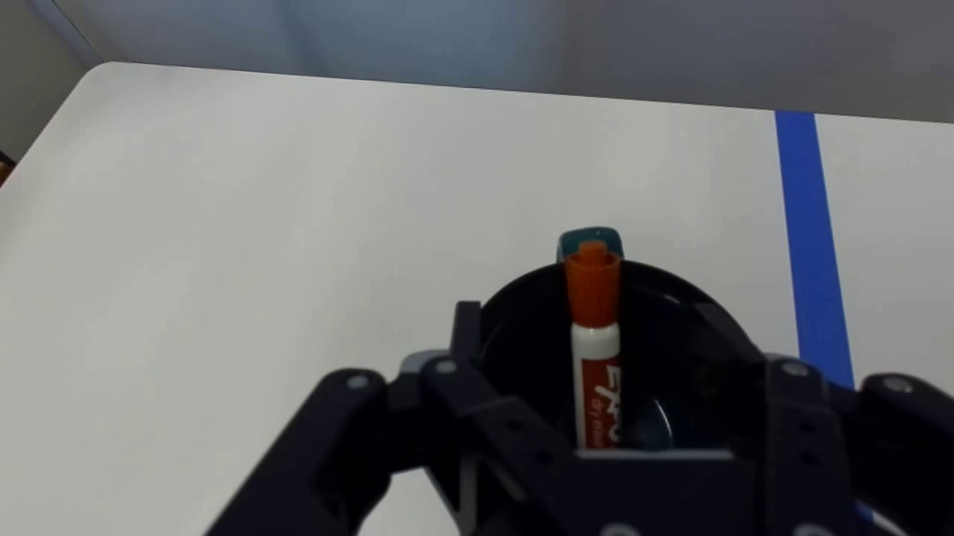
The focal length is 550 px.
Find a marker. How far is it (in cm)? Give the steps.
Pixel: (591, 265)
Endpoints: (571, 344), (619, 344)
Size in pixels = 619 - 571 = 48 px
Actual size ~ 1.6 cm
Distance from the camera = focal length * actual size / size in pixels = 550 * 1.6 / 48 = 18.3 cm
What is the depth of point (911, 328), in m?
0.273
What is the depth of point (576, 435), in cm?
20.4
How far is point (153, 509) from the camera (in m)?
0.258
